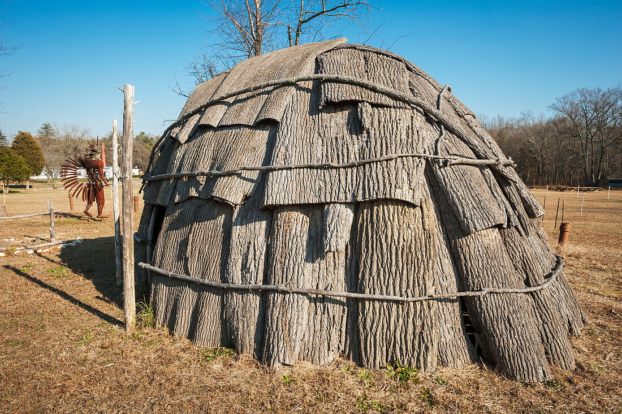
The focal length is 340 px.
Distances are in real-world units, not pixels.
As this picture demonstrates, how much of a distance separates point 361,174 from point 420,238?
1.01 metres

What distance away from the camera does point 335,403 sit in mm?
3285

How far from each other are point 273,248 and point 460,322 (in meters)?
2.36

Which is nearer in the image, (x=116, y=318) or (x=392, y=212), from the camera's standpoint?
(x=392, y=212)

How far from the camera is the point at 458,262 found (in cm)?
399

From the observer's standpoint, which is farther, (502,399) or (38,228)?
(38,228)

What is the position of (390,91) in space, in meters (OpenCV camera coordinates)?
(1.03, -1.49, 4.34)

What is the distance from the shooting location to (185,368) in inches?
152

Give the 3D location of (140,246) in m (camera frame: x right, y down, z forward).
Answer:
(-3.13, 0.72, 6.15)

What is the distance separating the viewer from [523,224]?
436cm

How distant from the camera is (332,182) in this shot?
4020 millimetres

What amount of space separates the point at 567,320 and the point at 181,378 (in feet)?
15.9

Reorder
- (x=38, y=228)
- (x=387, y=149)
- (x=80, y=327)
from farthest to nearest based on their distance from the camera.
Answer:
(x=38, y=228), (x=80, y=327), (x=387, y=149)

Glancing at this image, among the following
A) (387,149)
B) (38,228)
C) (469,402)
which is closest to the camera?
(469,402)

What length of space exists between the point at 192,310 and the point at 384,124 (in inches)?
138

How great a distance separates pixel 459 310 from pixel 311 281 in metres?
1.77

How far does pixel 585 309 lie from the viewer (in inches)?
211

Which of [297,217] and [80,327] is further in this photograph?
[80,327]

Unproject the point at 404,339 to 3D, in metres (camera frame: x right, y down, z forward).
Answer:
(1.04, 1.47, 3.74)

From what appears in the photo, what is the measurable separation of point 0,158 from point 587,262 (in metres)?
37.5

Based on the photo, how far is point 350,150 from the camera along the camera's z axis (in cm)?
413

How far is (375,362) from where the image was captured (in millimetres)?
3746

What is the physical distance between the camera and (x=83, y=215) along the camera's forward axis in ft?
52.5
